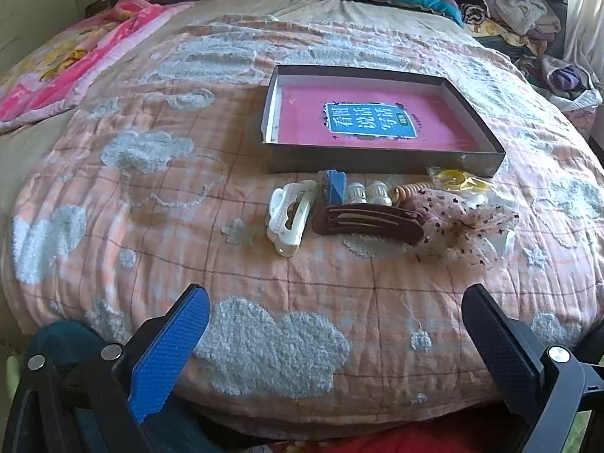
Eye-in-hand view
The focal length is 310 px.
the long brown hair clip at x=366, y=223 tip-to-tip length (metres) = 0.103
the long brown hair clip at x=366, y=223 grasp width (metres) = 0.031
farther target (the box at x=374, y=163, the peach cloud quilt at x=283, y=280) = box
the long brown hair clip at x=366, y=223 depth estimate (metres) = 0.292
